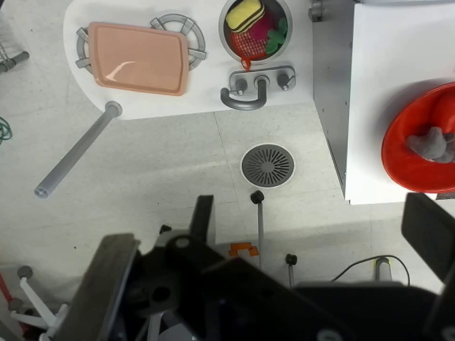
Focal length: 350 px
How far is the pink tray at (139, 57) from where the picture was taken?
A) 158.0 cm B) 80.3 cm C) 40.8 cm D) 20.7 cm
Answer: B)
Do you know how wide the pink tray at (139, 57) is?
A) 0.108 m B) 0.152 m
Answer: B)
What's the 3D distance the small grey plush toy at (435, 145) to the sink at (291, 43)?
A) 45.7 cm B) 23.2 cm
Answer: A)
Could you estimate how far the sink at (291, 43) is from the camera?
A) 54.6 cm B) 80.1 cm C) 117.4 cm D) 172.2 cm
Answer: B)
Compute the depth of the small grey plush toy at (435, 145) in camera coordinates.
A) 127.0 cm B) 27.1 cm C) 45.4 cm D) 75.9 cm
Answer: C)
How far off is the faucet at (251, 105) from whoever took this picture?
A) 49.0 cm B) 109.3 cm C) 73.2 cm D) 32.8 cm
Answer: C)
